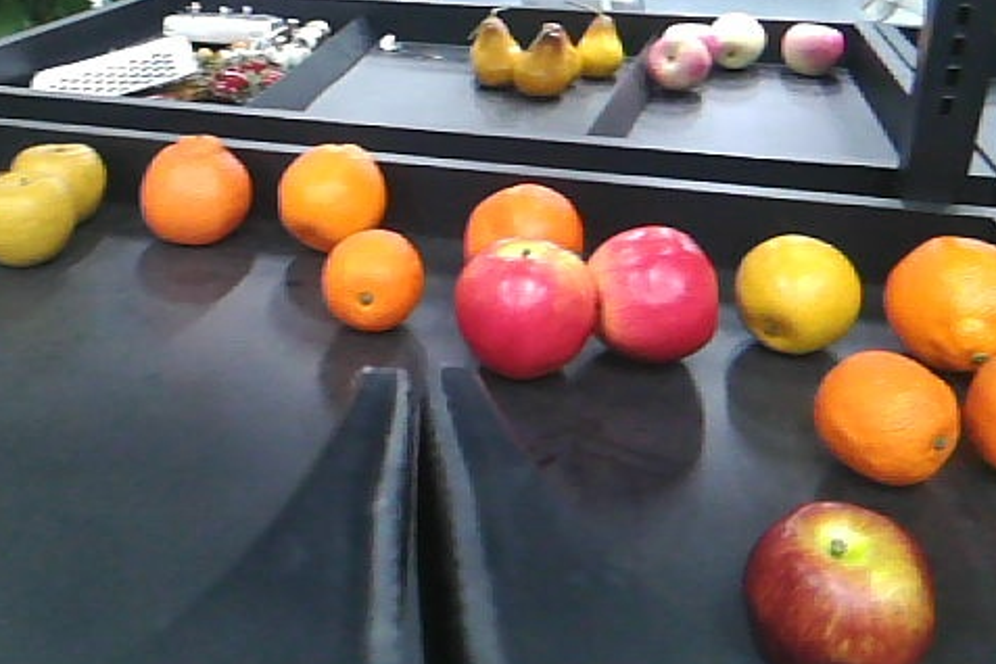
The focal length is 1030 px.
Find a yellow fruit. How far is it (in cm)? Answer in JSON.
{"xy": [796, 287], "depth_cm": 70.9}
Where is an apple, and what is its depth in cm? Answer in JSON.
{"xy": [838, 579], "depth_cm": 41.6}
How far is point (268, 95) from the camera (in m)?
1.270
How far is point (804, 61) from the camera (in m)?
1.511
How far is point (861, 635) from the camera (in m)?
0.406
